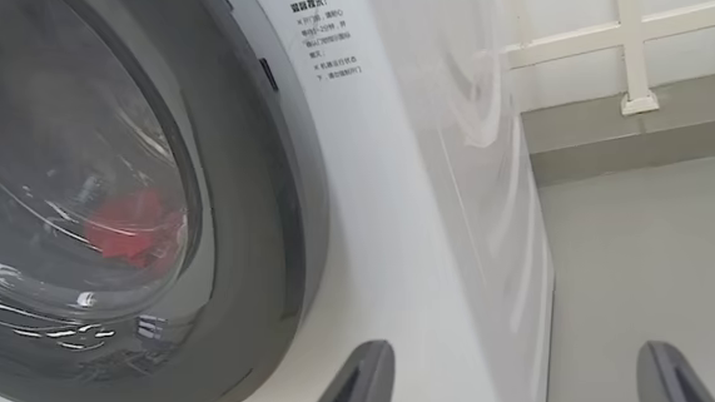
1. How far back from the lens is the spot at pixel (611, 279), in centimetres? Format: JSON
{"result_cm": 85.2}
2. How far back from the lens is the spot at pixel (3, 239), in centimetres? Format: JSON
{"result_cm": 62.2}
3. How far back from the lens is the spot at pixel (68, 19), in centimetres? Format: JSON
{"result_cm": 43.5}
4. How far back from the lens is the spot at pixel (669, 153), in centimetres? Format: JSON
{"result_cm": 107.2}
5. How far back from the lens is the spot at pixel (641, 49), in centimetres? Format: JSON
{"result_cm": 111.7}
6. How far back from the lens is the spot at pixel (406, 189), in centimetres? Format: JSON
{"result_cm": 42.6}
